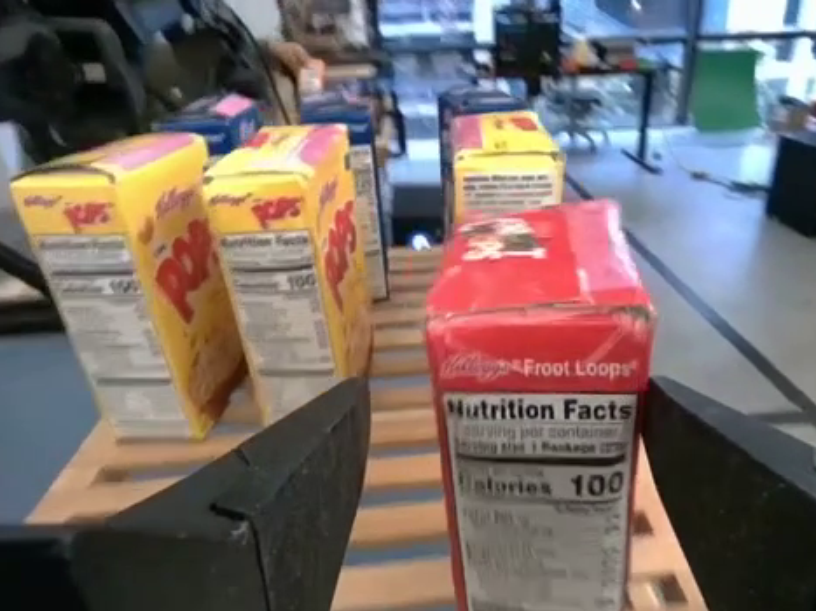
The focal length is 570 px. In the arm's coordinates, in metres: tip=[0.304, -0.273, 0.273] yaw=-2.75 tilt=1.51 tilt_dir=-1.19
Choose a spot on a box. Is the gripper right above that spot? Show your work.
Box: pixel (539, 411)
Where the gripper would land: (516, 409)
Offset right in the image ≈ 0.003 m
Offset up in the image ≈ -0.007 m
Image right, in the arm's axes = (cos(yaw), sin(yaw)) = (cos(-2.75), sin(-2.75)) = (-0.924, -0.382)
Image up, in the arm's axes = (-sin(yaw), cos(yaw)) = (0.382, -0.924)
Move = offset right · image right + offset up · image up = 0.003 · (-0.924, -0.382) + (-0.007) · (0.382, -0.924) = (-0.005, 0.005) m
Goal = tip + move = (0.304, -0.273) + (-0.005, 0.005) = (0.299, -0.268) m
Length of the move = √((-0.005)² + 0.005²) = 0.007 m
Lined up (within 0.02 m)? 0.007 < 0.02, so yes
